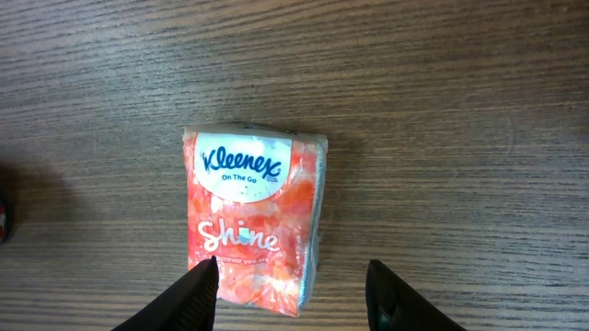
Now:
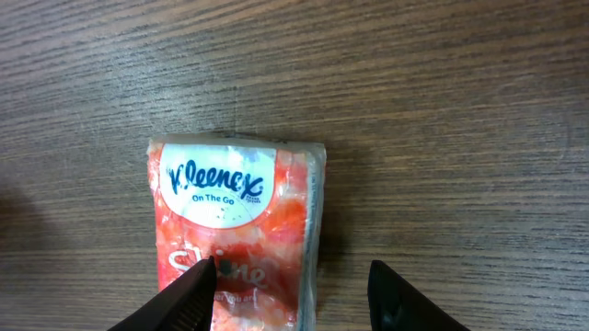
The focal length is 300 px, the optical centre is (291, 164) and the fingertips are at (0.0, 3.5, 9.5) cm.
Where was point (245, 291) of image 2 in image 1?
[259, 254]
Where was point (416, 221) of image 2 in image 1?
[397, 199]
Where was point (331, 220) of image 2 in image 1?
[329, 197]
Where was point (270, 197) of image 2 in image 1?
[285, 177]
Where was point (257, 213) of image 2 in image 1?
[274, 191]
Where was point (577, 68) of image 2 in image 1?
[523, 84]
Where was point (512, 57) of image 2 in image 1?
[476, 73]
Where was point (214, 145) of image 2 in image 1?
[241, 135]
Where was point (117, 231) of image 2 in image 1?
[142, 204]
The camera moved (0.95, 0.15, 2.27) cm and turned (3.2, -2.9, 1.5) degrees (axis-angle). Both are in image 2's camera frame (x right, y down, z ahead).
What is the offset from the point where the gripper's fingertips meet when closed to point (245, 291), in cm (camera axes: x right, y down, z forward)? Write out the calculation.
Same point in image 1: (259, 254)
Lens distortion: small
Without the rotation = (259, 254) rotated by (-3.2, 2.9, -1.5) degrees = (276, 273)
Shift in x = 276 - 245 = 31 px
Pixels from centre = 276 - 291 = -15 px
Depth = (focal length * move right - pixels from centre * move ahead) / shift = (300 * 0.95 - (-15) * 2.27) / 31 = (285 - (-34.05)) / 31 = 319.05 / 31 = 10.3 cm
Right of the camera = (x - centre x) * depth / focal length = (245 - 291) * 10.3 / 300 = -1.6 cm
Down from the camera = (y - centre y) * depth / focal length = (291 - 164) * 10.3 / 300 = 4.4 cm
Offset = (right, down, depth) - fingertips = (-1.6, 4.4, 10.3) - (0.0, 3.5, 9.5) = (-1.6, 0.9, 0.8) cm
If I closed now, would that point be between the fingertips? maybe
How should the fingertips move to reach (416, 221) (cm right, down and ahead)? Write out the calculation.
Same point in image 1: (397, 199)
Lens distortion: small
Without the rotation = (397, 199) rotated by (-3.2, 2.9, -1.5) degrees = (416, 214)
Shift in y = 214 - 221 = -7 px, too small to triangulate
Depth by eye: about 10.2 cm
Right of the camera = (x - centre x) * depth / focal length = (416 - 291) * 10.2 / 300 = 4.2 cm
Down from the camera = (y - centre y) * depth / focal length = (221 - 164) * 10.2 / 300 = 1.9 cm
Offset = (right, down, depth) - fingertips = (4.2, 1.9, 10.2) - (0.0, 3.5, 9.5) = (4.2, -1.6, 0.7) cm
If I closed now, would that point be between the fingertips? maybe
